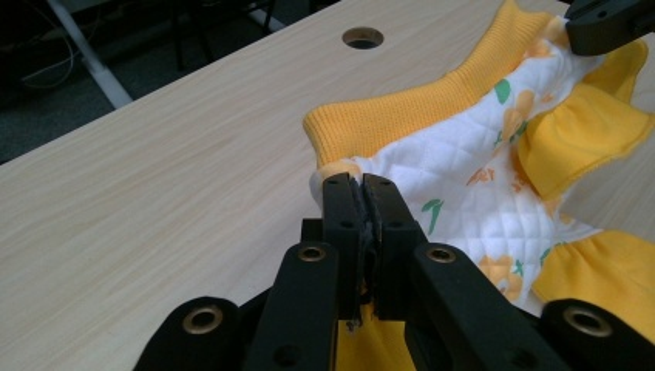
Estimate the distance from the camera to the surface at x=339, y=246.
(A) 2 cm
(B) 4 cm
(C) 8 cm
C
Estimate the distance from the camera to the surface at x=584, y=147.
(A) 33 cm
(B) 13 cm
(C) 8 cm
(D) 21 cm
B
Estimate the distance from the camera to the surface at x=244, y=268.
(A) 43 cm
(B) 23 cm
B
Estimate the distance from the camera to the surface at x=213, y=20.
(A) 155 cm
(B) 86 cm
A
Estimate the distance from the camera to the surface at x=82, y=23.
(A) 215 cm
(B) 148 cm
B
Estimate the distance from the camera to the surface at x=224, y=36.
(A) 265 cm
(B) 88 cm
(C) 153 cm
C
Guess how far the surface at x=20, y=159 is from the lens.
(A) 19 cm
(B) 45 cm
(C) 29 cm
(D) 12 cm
C
